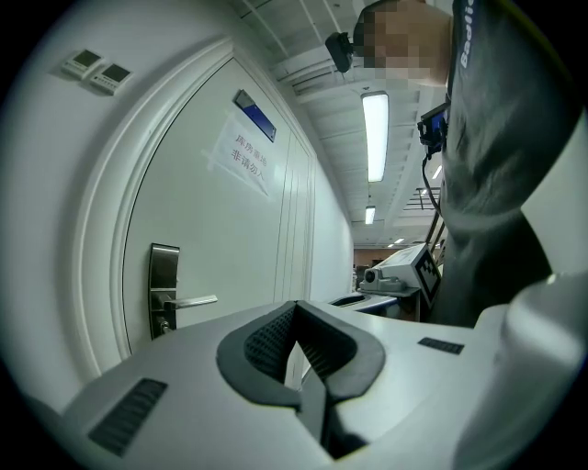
Would pixel <222, 296> be more than 70 cm from the camera in this shot? No.
does pixel <310, 269> sit further than 200 cm away from the lens No.
I want to know how far pixel <174, 183> is from the camera. About 28.2 cm.
So which is further, pixel <167, 208> or pixel <366, 292>? Pixel <167, 208>.
Is the camera more than 5 cm away from pixel <381, 302>? Yes.
How far does pixel <299, 263> lie from the point of view of this shot? About 90.6 cm.
I need the actual distance from pixel <310, 269> to pixel <174, 183>, not the on-screen one. About 92.5 cm.
